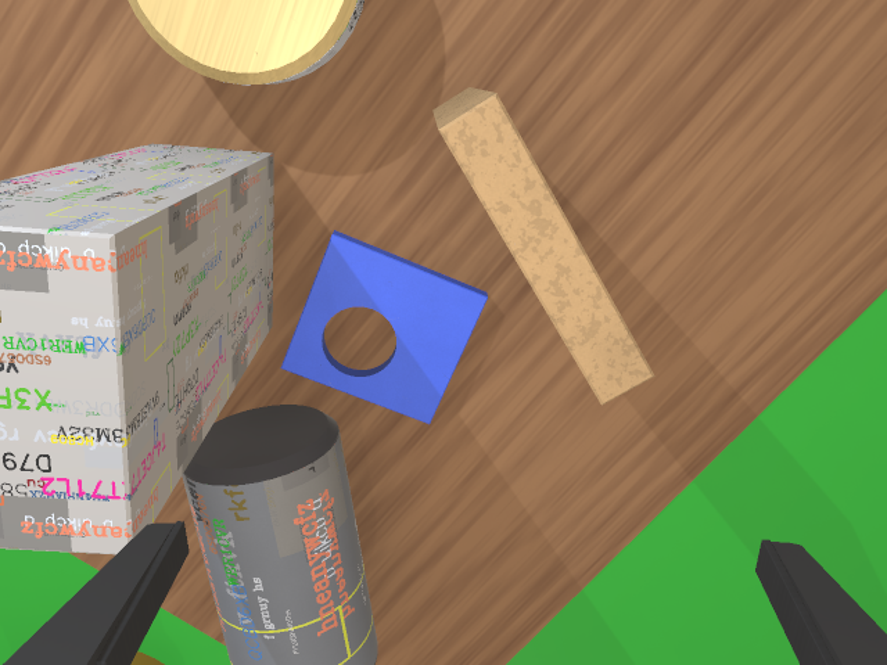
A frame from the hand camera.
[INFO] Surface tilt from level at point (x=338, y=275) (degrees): 0 degrees
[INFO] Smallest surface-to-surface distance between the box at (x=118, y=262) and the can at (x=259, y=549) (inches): 1.4 inches
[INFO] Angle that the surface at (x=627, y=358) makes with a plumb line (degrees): 90 degrees
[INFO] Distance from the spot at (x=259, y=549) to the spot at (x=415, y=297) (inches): 4.7 inches
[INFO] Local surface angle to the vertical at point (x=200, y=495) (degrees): 52 degrees
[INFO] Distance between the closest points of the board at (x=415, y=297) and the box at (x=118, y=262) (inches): 0.4 inches
